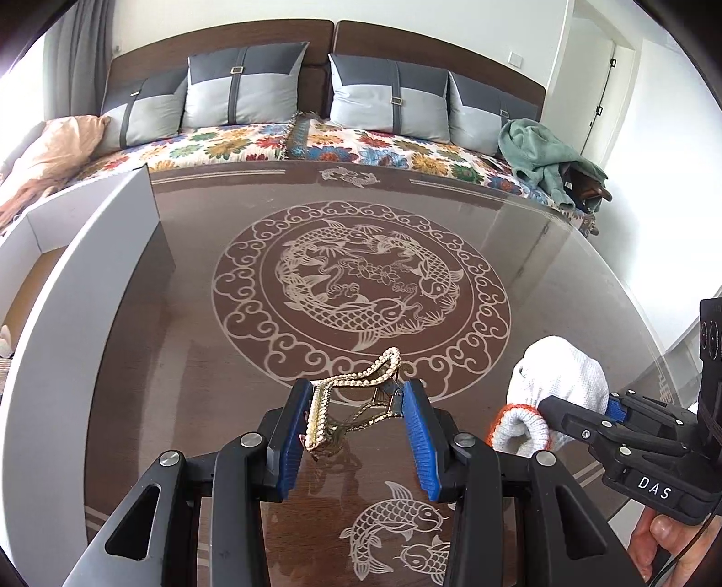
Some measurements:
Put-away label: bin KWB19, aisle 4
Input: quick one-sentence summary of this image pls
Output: A black gripper with blue finger pads holds a beaded, gold-toned item over a brown table, while a second gripper on the right holds a white knitted item.
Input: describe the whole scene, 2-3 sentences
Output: A glossy brown table with pale decorative designs fills most of the view, with a white open box on the left. Two black grippers are over it, one holding a beaded gold-toned item and the other, on the right, a white knitted item. Behind the table is a sofa with floral covers, grey cushions and a green cloth at its right end.
Input: If I drew a straight line from the spot at column 211, row 109 to the sofa bed at column 371, row 144, how long would it be? In inches, please. Reply in plain English.
Output: It's about 30.0 in.
Input: At what distance from the camera does the spot at column 405, row 480 appear? In inches, please. Reply in plain English.
Output: I'd say 7.0 in.
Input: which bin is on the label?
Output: KWB19
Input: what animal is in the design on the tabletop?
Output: Fish
Input: Does the sofa bed at column 371, row 144 lie farther from the camera than the spot at column 482, row 97?
Output: no
